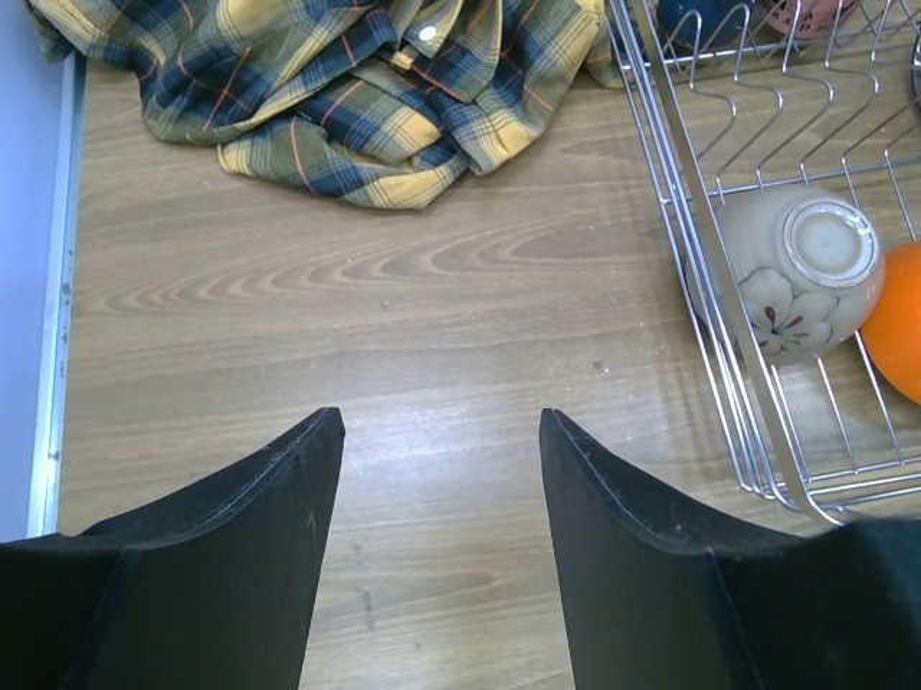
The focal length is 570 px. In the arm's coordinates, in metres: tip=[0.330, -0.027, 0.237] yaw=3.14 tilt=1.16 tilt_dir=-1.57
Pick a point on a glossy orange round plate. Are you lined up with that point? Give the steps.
Glossy orange round plate: pixel (890, 331)
Where the gripper would land if lowered straight down: (455, 478)
Error right in the image ≈ 0.264 m
Error up in the image ≈ 0.082 m
Image right, in the arm's axes = (cos(yaw), sin(yaw)) = (cos(3.14), sin(3.14)) = (-1.000, 0.002)
Image up, in the arm's axes = (-sin(yaw), cos(yaw)) = (-0.002, -1.000)
Move = error right × image right + error up × image up = 0.264 × (-1.000, 0.002) + 0.082 × (-0.002, -1.000) = (-0.264, -0.081) m
New position = tip + move = (0.330, -0.027) + (-0.264, -0.081) = (0.066, -0.108) m
Length of the move = √((-0.264)² + (-0.081)²) = 0.276 m
Lined up (within 0.02 m)? 0.276 ≥ 0.02, so no
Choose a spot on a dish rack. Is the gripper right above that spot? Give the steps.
Dish rack: pixel (766, 111)
Where the gripper would land if lowered straight down: (455, 478)
Error right in the image ≈ 0.237 m
Error up in the image ≈ 0.271 m
Image right, in the arm's axes = (cos(yaw), sin(yaw)) = (cos(3.14), sin(3.14)) = (-1.000, 0.002)
Image up, in the arm's axes = (-sin(yaw), cos(yaw)) = (-0.002, -1.000)
Move = error right × image right + error up × image up = 0.237 × (-1.000, 0.002) + 0.271 × (-0.002, -1.000) = (-0.238, -0.271) m
New position = tip + move = (0.330, -0.027) + (-0.238, -0.271) = (0.092, -0.298) m
Length of the move = √((-0.238)² + (-0.271)²) = 0.361 m
Lined up (within 0.02 m)? 0.361 ≥ 0.02, so no
